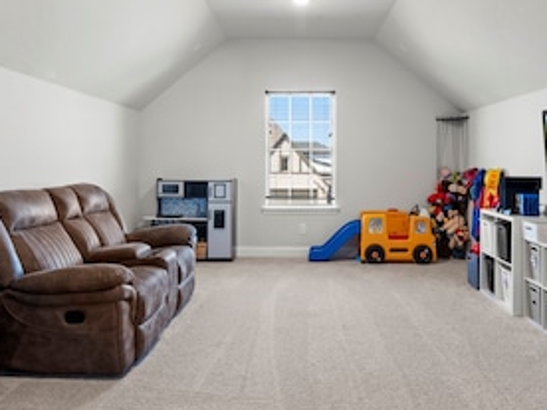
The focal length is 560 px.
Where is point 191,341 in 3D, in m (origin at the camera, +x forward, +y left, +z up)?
(3.93, 0.55, -0.93)

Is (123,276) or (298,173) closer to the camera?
(123,276)

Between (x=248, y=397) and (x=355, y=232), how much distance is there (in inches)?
168

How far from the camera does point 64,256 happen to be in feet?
12.8

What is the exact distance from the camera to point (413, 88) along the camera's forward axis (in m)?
7.32

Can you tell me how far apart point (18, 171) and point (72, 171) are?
101 cm

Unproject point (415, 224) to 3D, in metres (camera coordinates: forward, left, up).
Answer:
(6.79, -1.75, -0.23)

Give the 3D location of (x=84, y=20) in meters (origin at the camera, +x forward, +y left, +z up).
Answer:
(4.24, 1.41, 1.40)

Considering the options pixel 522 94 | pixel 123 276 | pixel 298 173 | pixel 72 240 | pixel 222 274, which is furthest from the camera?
pixel 298 173

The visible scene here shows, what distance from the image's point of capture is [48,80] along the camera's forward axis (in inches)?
190

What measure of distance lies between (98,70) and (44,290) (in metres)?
2.70

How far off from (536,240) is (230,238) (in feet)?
12.4

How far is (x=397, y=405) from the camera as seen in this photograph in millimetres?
2844

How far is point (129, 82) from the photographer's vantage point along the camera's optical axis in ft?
20.2

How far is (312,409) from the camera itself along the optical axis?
9.28 feet

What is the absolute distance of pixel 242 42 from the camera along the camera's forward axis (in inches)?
291

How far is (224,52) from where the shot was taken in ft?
24.3

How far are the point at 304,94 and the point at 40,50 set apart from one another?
12.9ft

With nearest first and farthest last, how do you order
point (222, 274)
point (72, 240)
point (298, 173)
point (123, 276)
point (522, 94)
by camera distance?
point (123, 276), point (72, 240), point (522, 94), point (222, 274), point (298, 173)

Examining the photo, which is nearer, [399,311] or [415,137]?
[399,311]

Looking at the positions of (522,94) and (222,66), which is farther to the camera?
(222,66)

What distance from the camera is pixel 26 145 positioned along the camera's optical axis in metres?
4.51

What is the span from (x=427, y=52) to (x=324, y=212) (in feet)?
8.16
